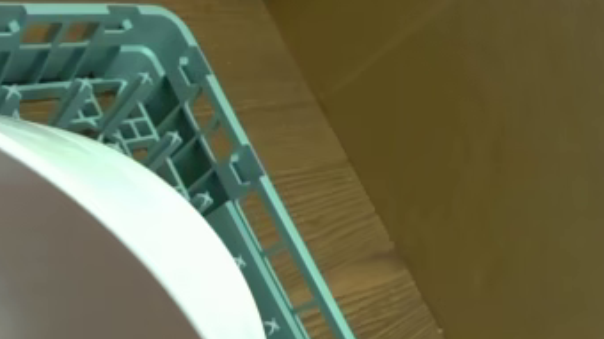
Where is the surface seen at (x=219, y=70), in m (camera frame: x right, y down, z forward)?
(-0.090, -0.107, 0.635)

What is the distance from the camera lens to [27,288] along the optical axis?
129 millimetres

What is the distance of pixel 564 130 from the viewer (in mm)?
555

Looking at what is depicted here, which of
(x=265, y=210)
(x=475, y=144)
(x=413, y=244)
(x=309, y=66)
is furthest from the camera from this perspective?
(x=309, y=66)

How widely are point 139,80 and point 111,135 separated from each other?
0.224ft

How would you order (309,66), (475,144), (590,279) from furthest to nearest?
(309,66), (475,144), (590,279)

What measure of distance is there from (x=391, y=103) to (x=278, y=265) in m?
0.268

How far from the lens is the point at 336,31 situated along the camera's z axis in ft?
2.248

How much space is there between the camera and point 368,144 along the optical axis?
0.685 metres

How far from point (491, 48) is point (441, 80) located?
59mm

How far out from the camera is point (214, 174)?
1.572ft

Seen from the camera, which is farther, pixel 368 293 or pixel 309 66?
pixel 309 66

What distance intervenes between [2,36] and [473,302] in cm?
52.1

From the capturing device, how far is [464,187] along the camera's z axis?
62.2 centimetres

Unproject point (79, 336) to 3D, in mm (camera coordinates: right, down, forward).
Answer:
(-53, 40, 131)

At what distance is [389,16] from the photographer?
643 millimetres

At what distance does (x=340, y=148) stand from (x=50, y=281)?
1.935ft

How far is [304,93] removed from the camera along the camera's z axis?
71.5 centimetres

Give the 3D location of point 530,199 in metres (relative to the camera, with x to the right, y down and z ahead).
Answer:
(0.226, 0.031, 0.583)

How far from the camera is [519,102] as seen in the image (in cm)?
57.5

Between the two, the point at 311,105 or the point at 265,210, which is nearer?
the point at 265,210

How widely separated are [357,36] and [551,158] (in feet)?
0.813

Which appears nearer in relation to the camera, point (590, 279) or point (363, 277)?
point (590, 279)
